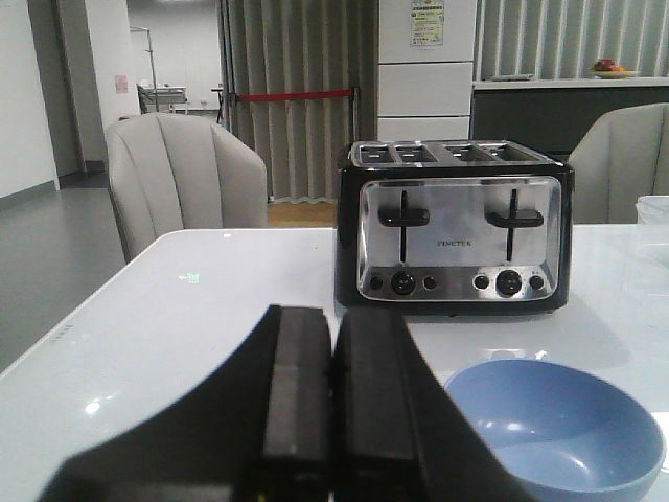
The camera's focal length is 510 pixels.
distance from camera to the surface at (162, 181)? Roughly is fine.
~153cm.
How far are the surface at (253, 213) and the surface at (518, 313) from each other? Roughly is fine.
~119cm.
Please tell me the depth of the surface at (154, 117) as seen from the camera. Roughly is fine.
~154cm.
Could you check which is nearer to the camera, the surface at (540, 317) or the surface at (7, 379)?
The surface at (7, 379).
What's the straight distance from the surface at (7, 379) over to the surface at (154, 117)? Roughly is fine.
~118cm.
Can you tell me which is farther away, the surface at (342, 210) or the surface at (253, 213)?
The surface at (253, 213).
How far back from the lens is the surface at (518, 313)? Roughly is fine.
~57cm.
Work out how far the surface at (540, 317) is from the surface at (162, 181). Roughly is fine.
~123cm.
